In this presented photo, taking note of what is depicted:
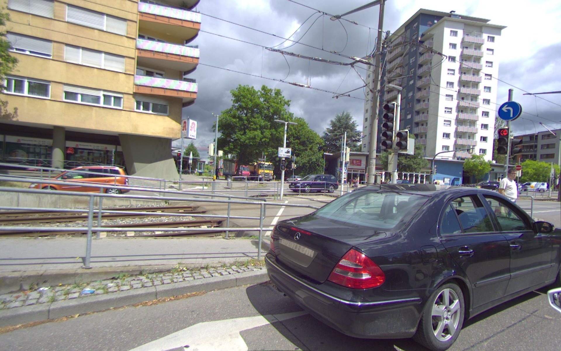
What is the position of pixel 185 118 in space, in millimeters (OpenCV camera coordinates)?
(-8002, -4661, 23797)

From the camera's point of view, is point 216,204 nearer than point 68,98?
Yes

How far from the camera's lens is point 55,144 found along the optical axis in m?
21.6

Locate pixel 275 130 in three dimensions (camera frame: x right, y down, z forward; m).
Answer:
(-0.81, -4.91, 31.14)

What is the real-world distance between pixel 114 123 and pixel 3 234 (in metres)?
18.1

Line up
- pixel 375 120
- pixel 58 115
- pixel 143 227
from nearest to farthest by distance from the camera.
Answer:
pixel 143 227
pixel 375 120
pixel 58 115

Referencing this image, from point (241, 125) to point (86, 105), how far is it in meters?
13.7

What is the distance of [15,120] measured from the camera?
69.8ft

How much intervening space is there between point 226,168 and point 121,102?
44.5ft

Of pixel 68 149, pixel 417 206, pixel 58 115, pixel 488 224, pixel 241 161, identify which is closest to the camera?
pixel 417 206

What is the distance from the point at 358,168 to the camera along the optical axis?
6015cm

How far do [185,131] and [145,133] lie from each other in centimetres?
358

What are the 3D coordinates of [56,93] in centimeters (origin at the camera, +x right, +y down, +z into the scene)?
(-1636, -583, 2084)

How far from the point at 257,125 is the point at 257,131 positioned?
7.10ft

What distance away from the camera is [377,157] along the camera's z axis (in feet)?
196

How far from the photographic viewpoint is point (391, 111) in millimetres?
8556

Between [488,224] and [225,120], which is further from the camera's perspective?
[225,120]

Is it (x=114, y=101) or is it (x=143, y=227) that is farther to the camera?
(x=114, y=101)

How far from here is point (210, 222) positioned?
887cm

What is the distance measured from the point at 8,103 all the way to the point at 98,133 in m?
6.40

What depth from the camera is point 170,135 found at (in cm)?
2453

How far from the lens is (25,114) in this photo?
2006cm

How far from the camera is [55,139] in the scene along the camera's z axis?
21541 millimetres
